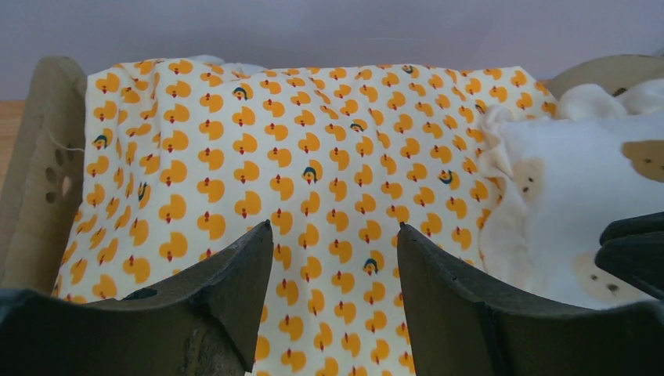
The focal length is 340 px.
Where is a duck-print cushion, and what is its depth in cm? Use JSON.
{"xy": [333, 152], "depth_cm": 24.2}
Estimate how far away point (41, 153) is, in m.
0.23
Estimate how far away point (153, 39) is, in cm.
35.3
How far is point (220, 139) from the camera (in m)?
0.22
